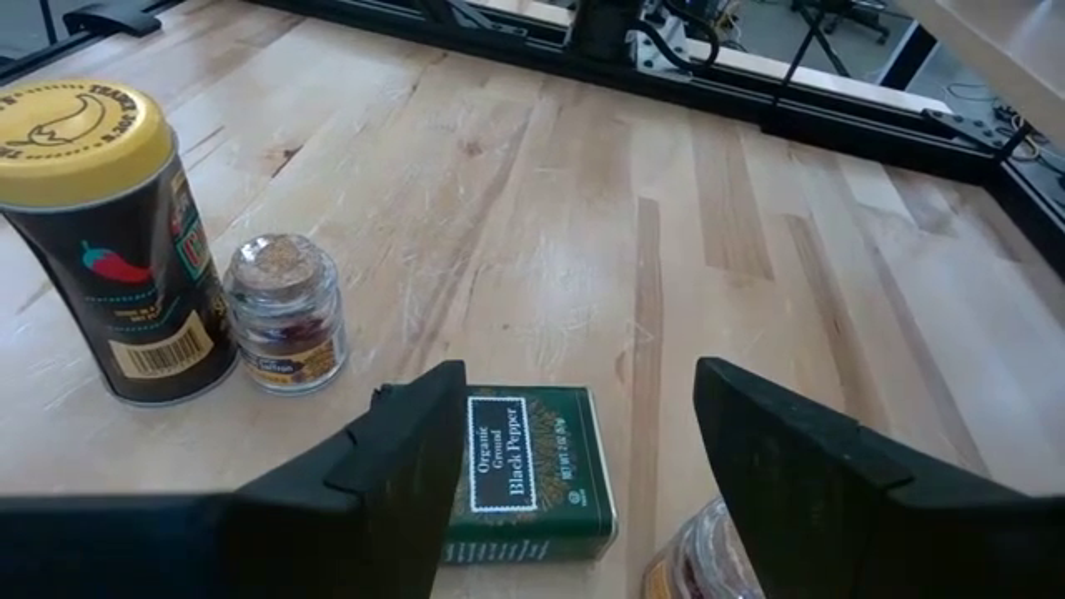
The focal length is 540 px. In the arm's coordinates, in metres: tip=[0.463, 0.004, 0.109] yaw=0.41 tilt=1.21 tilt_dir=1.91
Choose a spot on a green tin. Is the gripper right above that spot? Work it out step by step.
Green tin: pixel (534, 514)
Going straight down, the gripper lands at: (503, 592)
Offset right in the picture: about 0.005 m
Offset up in the picture: about 0.012 m
Picture right, in the arm's axes = (cos(yaw), sin(yaw)) = (cos(0.41), sin(0.41)) = (0.917, 0.399)
Picture up, in the arm's axes = (-sin(yaw), cos(yaw)) = (-0.399, 0.917)
Move = offset right * picture right + offset up * picture up = 0.005 * (0.917, 0.399) + 0.012 * (-0.399, 0.917) = (0.000, 0.013) m
Target = tip + move = (0.463, 0.004) + (0.000, 0.013) = (0.463, 0.017) m
Distance to move = sqrt(0.000^2 + 0.013^2) = 0.013 m
Lined up (within 0.02 m)? 0.013 < 0.02, so yes
